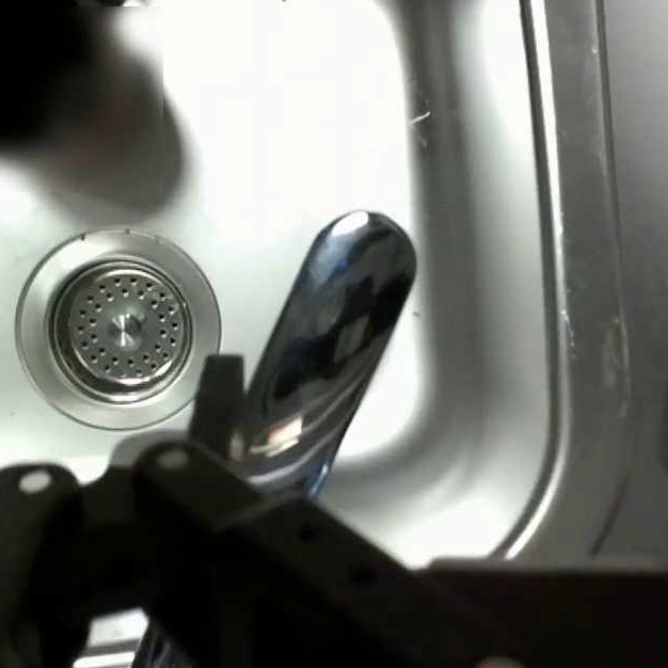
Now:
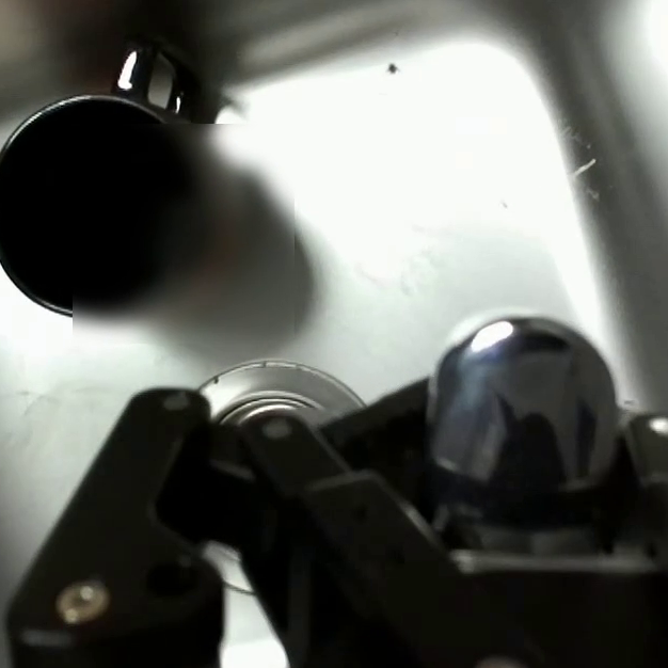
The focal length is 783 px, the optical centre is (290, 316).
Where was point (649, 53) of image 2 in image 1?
[476, 34]
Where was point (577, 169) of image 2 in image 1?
[415, 117]
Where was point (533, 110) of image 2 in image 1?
[389, 60]
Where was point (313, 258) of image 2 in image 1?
[185, 144]
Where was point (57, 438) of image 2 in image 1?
out of view
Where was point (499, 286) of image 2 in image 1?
[335, 204]
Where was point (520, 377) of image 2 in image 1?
moved
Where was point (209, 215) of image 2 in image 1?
[100, 86]
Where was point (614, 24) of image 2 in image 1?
[457, 3]
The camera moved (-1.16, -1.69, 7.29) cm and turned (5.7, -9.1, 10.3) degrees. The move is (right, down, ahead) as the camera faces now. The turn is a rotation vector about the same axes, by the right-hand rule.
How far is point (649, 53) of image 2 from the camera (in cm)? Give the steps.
Match in image 1: (476, 34)
Lens distortion: small
Corrected for the turn = (476, 34) rotated by (-5.7, 9.1, -10.3) degrees = (556, 68)
Disparity in x = 556 − 649 = -93 px
Pixels from centre = 556 − 290 = 266 px
Depth = (focal length × move right − pixels from centre × move ahead) / disparity = (783 × (-1.16) − 266 × 7.29) / (-93) = (-908.28 − 1939.14) / (-93) = -2847.42 / (-93) = 30.6 cm
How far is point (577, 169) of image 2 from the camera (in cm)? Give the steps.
Match in image 1: (415, 117)
Lens distortion: small
Corrected for the turn = (415, 117) rotated by (-5.7, 9.1, -10.3) degrees = (510, 162)
Disparity in x = 510 − 577 = -67 px
Pixels from centre = 510 − 290 = 220 px
Depth = (focal length × move right − pixels from centre × move ahead) / disparity = (783 × (-1.16) − 220 × 7.29) / (-67) = (-908.28 − 1603.8) / (-67) = -2512.08 / (-67) = 37.5 cm
